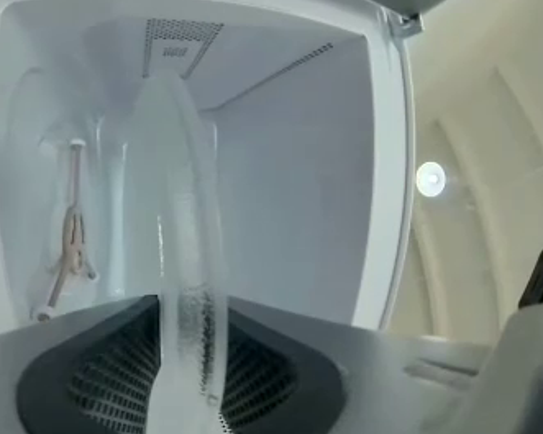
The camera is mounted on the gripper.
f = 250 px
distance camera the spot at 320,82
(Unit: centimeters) It's about 17.0 centimeters away.
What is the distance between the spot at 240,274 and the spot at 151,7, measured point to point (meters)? Best guess: 0.310 meters.
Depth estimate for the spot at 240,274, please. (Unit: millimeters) Approximately 335 millimeters.
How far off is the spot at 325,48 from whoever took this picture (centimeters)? The camera is 14.1 centimeters from the spot at 325,48.
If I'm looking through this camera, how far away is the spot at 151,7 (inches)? Roughly 2.8 inches from the viewpoint.
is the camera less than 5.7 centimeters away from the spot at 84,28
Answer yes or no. no
